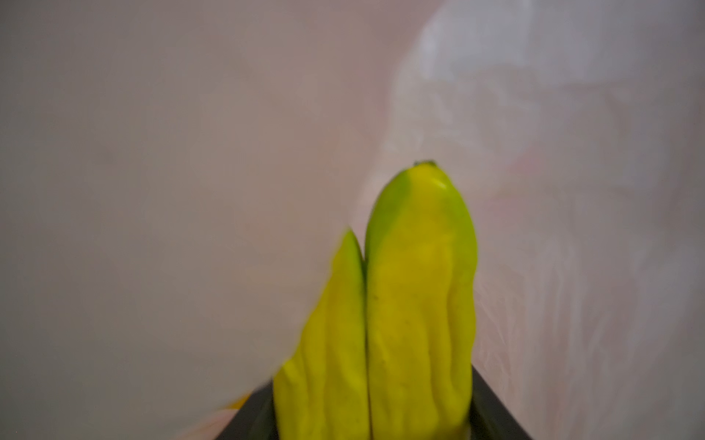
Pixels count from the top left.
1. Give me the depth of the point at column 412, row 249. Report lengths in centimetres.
6.5 centimetres
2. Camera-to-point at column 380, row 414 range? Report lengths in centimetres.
6.5 centimetres
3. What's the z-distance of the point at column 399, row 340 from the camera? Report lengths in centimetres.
6.7 centimetres
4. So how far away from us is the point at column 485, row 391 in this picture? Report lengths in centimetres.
6.8 centimetres
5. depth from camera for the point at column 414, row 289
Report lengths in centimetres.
6.6 centimetres
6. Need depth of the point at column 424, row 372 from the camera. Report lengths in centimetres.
6.6 centimetres
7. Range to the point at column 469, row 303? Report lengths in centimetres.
6.7 centimetres
